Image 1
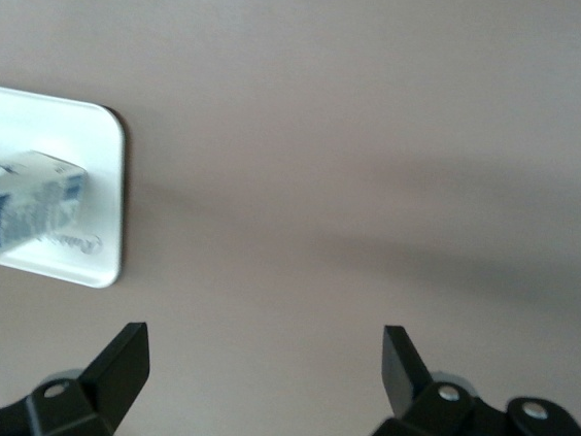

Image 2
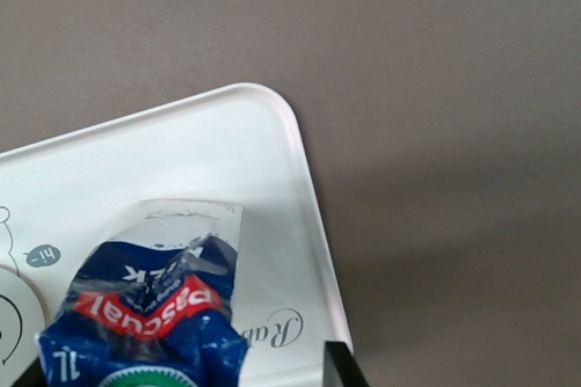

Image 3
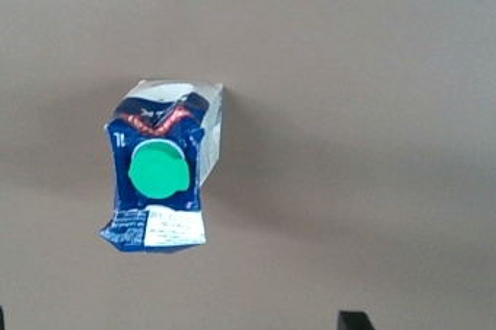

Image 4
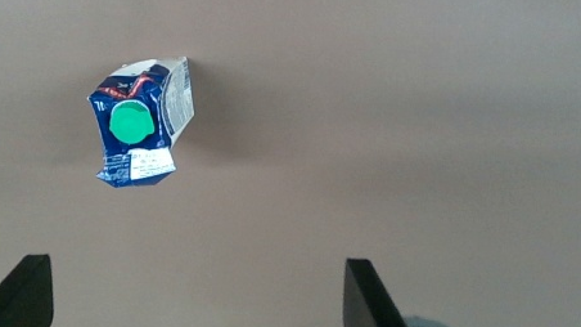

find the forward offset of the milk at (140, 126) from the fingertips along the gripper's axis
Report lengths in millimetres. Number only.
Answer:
221
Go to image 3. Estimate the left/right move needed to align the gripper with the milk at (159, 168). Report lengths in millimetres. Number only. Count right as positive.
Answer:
-18
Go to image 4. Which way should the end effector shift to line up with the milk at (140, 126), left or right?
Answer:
left
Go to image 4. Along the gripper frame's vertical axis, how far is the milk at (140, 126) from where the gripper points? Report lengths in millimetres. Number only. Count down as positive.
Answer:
-6
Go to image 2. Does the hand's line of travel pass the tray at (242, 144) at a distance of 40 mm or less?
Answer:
No
